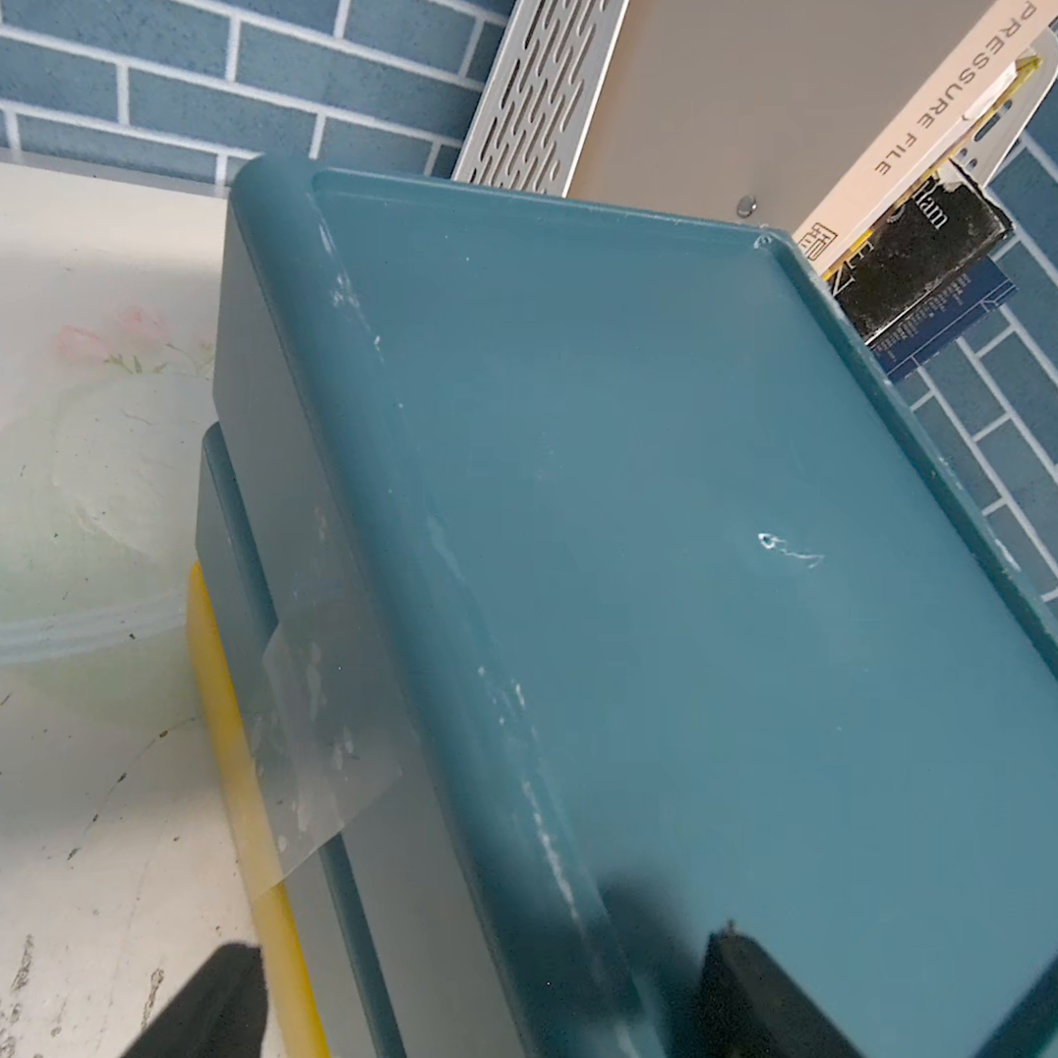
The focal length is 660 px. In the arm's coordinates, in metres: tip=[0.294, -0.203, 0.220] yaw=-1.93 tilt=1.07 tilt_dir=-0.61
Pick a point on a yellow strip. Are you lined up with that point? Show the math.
Yellow strip: at (289, 985)
Spot straight below the gripper: (482, 946)
Gap right in the image ≈ 0.005 m, ignoring height (the point only appears left of the landing spot because of the viewpoint)
Gap up in the image ≈ 0.000 m
Image right, in the arm's axes = (cos(yaw), sin(yaw)) = (cos(-1.93), sin(-1.93)) = (-0.352, -0.936)
Image up, in the arm's axes = (-sin(yaw), cos(yaw)) = (0.936, -0.352)
Move = gap right × image right + gap up × image up = 0.005 × (-0.352, -0.936) + 0.000 × (0.936, -0.352) = (-0.002, -0.005) m
New position = tip + move = (0.294, -0.203) + (-0.002, -0.005) = (0.292, -0.208) m
Distance to move = √((-0.002)² + (-0.005)²) = 0.005 m
Lined up (within 0.02 m)? 0.005 < 0.02, so yes
